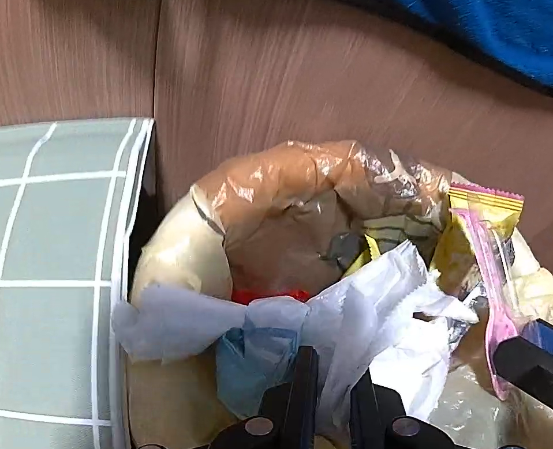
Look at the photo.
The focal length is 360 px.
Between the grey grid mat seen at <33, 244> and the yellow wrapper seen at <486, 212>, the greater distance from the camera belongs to the yellow wrapper.
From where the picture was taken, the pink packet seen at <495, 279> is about 13.5 centimeters away.
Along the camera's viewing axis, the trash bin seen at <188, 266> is 13.8 centimeters out.
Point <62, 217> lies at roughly 12.5 centimeters from the camera.
